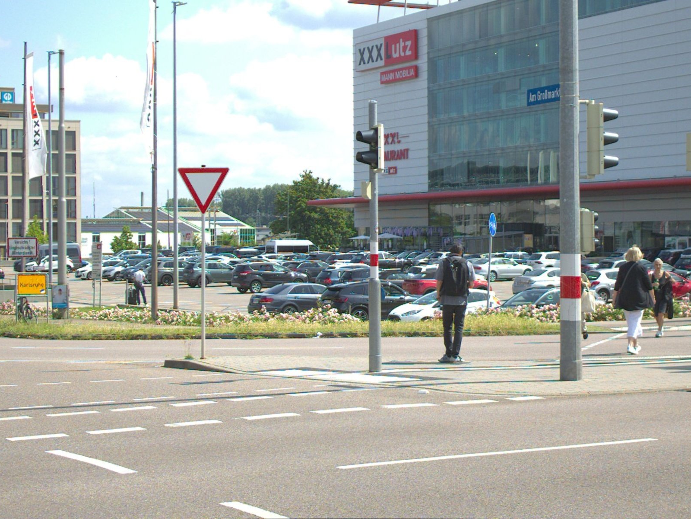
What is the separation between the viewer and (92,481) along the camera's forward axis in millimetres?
9987

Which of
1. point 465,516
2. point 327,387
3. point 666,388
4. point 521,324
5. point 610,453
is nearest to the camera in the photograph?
point 465,516

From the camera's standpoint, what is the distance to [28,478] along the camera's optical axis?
33.5 feet

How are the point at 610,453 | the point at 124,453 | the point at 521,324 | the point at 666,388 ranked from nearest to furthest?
the point at 610,453 < the point at 124,453 < the point at 666,388 < the point at 521,324

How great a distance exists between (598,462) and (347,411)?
159 inches

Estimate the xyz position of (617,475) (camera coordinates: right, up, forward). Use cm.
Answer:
(176, -139, 961)

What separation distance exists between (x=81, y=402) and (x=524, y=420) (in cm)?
570

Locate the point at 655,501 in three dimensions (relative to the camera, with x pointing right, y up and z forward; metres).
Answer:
(1.78, -1.38, 8.52)

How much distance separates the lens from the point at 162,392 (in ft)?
56.8

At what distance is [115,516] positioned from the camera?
28.5 ft

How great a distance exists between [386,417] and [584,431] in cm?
217

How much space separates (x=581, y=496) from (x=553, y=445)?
234cm

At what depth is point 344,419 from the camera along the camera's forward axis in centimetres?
1335

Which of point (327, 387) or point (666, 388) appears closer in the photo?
point (666, 388)

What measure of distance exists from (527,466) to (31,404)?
776 cm

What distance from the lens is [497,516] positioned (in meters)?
8.25

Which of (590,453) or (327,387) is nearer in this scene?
(590,453)

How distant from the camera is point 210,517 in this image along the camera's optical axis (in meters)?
8.50

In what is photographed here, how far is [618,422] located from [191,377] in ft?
28.3

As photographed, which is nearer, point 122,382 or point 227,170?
point 122,382

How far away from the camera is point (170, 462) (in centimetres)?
1093

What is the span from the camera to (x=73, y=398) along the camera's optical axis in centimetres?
1680

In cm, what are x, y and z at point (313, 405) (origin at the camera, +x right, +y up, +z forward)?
(-32, -144, 1475)
